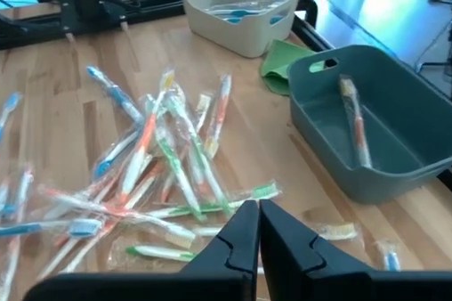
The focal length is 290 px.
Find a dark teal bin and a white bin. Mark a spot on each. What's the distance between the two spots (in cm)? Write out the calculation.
Dark teal bin: pixel (423, 134), depth: about 35.3 cm
White bin: pixel (245, 36), depth: about 48.4 cm
Offset across the image: about 27.7 cm
Depth offset = 48.4 - 35.3 = 13.1 cm
Distance = sqrt(offset across the image^2 + depth offset^2) = sqrt(27.7^2 + 13.1^2) = 30.6 cm
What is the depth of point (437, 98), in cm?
33.0
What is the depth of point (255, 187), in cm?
35.0
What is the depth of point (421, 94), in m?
0.347
